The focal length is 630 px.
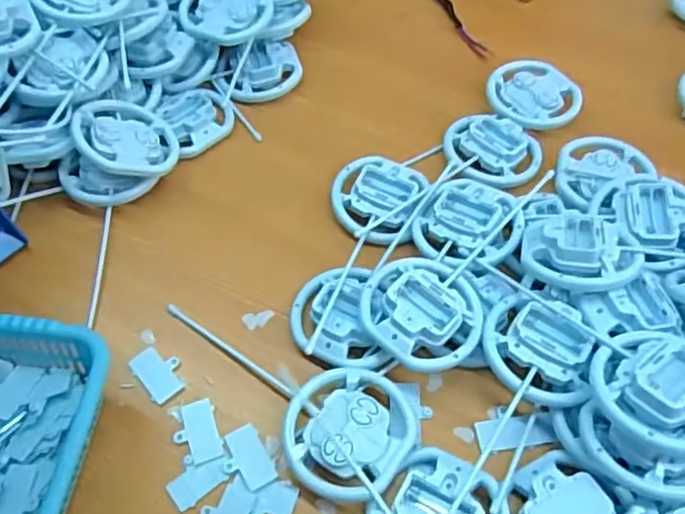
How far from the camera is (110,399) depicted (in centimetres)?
53.1

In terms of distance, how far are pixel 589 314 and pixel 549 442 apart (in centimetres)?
11.1

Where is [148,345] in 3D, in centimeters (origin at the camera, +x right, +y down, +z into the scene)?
(-17.7, 8.1, 56.9)

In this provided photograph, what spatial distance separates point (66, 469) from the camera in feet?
1.44

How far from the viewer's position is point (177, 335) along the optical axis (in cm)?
57.5

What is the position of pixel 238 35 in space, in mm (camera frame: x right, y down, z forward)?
(-121, -257, 724)

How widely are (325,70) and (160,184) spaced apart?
254 millimetres

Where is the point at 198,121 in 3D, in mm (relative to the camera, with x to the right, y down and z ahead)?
(-163, -153, 707)

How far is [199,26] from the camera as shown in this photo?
2.393 ft

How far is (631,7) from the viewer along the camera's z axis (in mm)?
852

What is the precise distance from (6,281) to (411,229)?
0.40 m

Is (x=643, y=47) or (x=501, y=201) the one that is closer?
(x=501, y=201)

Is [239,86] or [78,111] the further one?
[239,86]

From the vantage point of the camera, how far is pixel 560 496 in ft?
1.52

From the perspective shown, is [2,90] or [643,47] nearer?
[2,90]

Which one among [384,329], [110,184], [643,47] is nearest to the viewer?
[384,329]

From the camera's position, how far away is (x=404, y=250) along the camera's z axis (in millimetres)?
605

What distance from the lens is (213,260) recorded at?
0.63 meters

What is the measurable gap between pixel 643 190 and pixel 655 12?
39.0 centimetres

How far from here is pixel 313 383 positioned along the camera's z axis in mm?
517

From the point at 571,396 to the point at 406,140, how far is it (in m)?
0.34

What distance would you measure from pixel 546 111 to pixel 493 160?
0.351 ft

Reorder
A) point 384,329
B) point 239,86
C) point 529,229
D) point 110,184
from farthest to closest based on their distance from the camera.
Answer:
point 239,86, point 110,184, point 529,229, point 384,329
